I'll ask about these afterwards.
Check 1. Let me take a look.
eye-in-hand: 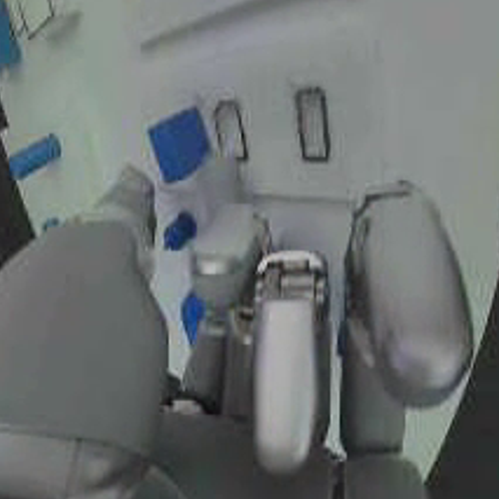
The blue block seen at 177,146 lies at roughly 12.7 centimeters from the camera.
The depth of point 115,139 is 18.0 centimeters.
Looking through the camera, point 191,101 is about 14.3 centimeters away.
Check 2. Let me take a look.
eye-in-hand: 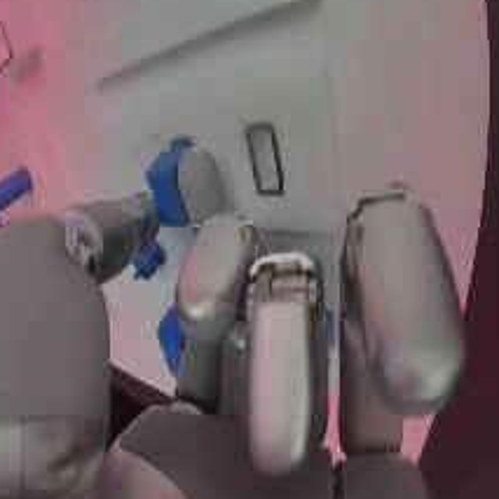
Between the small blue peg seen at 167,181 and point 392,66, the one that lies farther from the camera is the small blue peg seen at 167,181.
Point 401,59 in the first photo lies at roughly 10.3 centimeters from the camera.
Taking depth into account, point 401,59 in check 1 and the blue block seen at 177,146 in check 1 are 9.1 centimeters apart.
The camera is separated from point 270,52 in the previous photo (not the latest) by 11.6 centimeters.
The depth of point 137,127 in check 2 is 14.0 centimeters.
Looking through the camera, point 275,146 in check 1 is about 13.3 centimeters away.
